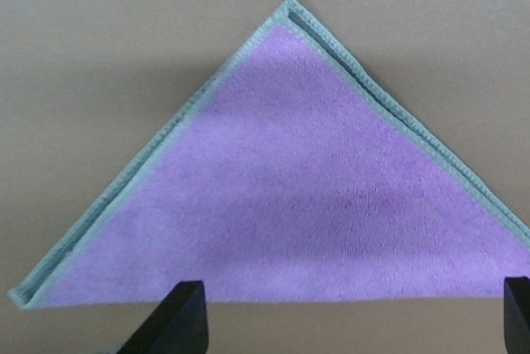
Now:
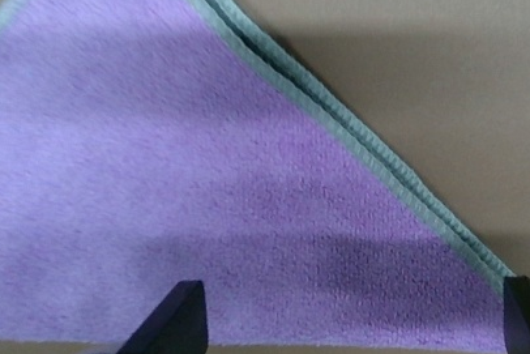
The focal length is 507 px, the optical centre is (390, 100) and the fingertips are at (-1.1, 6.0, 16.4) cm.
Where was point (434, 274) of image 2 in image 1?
[494, 246]
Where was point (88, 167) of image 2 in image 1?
[264, 182]
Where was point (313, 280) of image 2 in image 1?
[415, 253]
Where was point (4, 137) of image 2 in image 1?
[210, 163]
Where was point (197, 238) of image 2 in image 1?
[336, 227]
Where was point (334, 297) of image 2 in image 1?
[429, 264]
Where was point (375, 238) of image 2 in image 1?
[456, 223]
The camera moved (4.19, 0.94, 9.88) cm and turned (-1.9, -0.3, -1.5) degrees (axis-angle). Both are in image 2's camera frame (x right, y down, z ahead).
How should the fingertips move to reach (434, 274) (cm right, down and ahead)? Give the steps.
In image 1: (494, 246)
Lens distortion: small
With the camera's turn undone = (494, 246) rotated by (1.9, 0.3, 1.5) degrees = (492, 231)
Parallax in x = 492 - 434 = 58 px
Pixels from centre = 492 - 390 = 102 px
Depth = (focal length * move right - pixels from centre * move ahead) / parallax = (507 * 4.19 - 102 * 9.88) / 58 = (2124.33 - 1007.76) / 58 = 1116.57 / 58 = 19.3 cm
Right of the camera = (x - centre x) * depth / focal length = (434 - 390) * 19.3 / 507 = 1.7 cm
Down from the camera = (y - centre y) * depth / focal length = (274 - 100) * 19.3 / 507 = 6.6 cm
From the fingertips = (right, down, depth) - fingertips = (1.7, 6.6, 19.3) - (-1.1, 6.0, 16.4) = (2.8, 0.6, 2.9) cm
Between the fingers? no
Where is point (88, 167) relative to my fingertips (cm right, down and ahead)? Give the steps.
In image 1: (264, 182)
Lens distortion: small
With the camera's turn undone = (264, 182) rotated by (1.9, 0.3, 1.5) degrees = (266, 161)
Parallax in x = 266 - 88 = 178 px
Pixels from centre = 266 - 390 = -124 px
Depth = (focal length * move right - pixels from centre * move ahead) / parallax = (507 * 4.19 - (-124) * 9.88) / 178 = (2124.33 - (-1225.12)) / 178 = 3349.45 / 178 = 18.8 cm
Right of the camera: about -11.4 cm
Down from the camera: about 2.5 cm
From the fingertips = (right, down, depth) - fingertips = (-11.4, 2.5, 18.8) - (-1.1, 6.0, 16.4) = (-10.3, -3.5, 2.4) cm
Between the fingers? no
